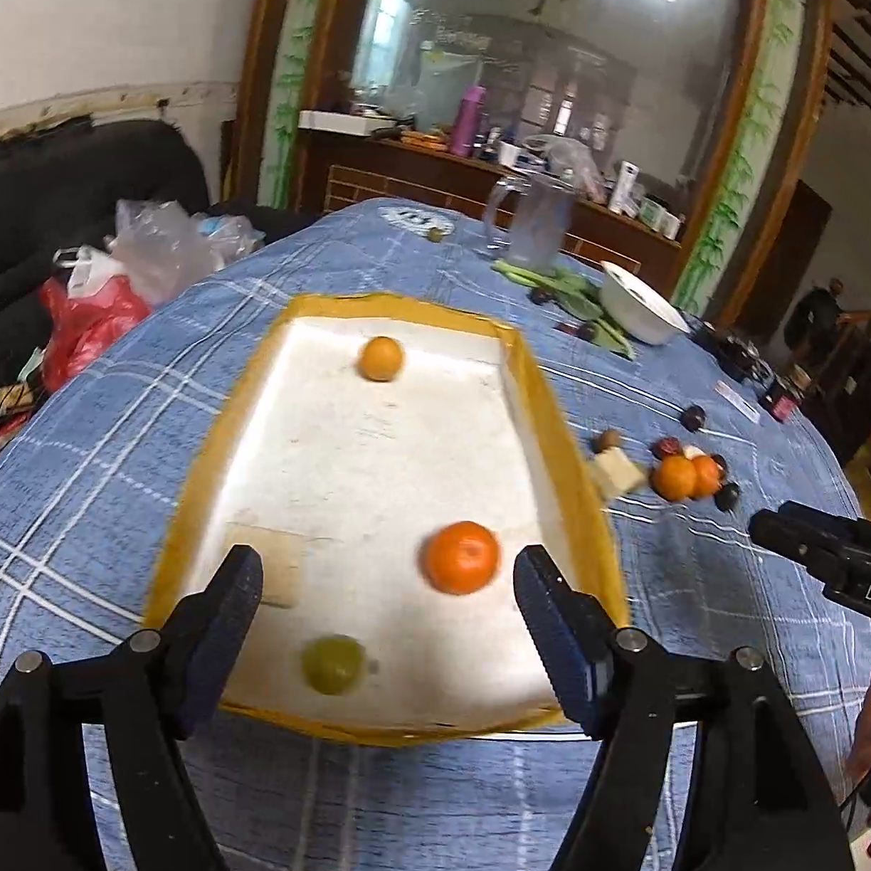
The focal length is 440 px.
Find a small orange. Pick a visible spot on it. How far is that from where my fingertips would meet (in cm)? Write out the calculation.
Where the fingertips would meet: at (387, 550), depth: about 13.1 cm
Small orange: at (380, 358), depth: about 30.3 cm
Ahead = object depth - fingertip depth = 30.3 - 13.1 = 17.2 cm
Right of the fingertips: about -0.5 cm
Down from the fingertips: about -8.9 cm
Total distance = sqrt(ahead^2 + right^2 + down^2) = sqrt(17.2^2 + (-0.5)^2 + (-8.9)^2) = 19.4 cm
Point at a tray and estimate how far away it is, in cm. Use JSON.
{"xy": [554, 454], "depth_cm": 25.2}
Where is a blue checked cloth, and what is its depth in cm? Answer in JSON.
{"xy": [120, 411], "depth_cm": 23.0}
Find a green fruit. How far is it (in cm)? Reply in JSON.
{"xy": [333, 664], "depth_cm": 15.5}
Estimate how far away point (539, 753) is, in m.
0.149
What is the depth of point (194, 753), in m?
0.121
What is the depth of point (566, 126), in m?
1.010
